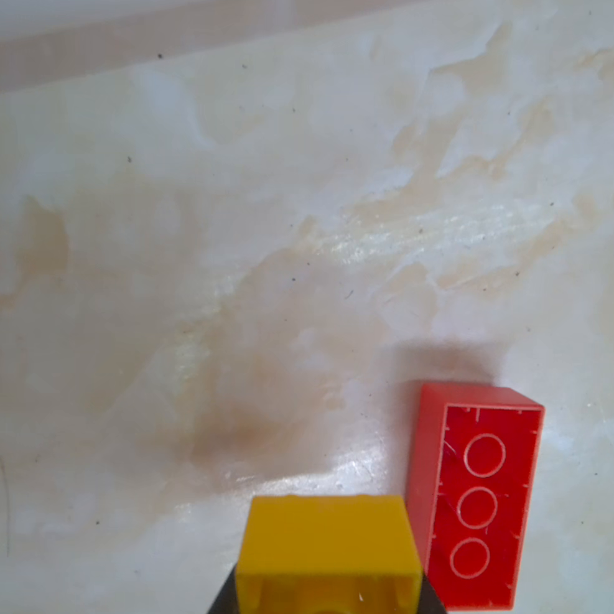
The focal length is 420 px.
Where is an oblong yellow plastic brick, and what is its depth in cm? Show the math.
Position in the image: (331, 544)
Endpoints: (239, 609), (415, 609)
Span in the image = 415 - 239 = 176 px
Real span ≈ 3.1 cm
Distance = focal length · real span / span in the image = 420 · 3.1 / 176 = 7.4 cm
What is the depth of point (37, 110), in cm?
11.6
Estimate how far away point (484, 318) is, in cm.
14.2
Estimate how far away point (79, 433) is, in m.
0.13
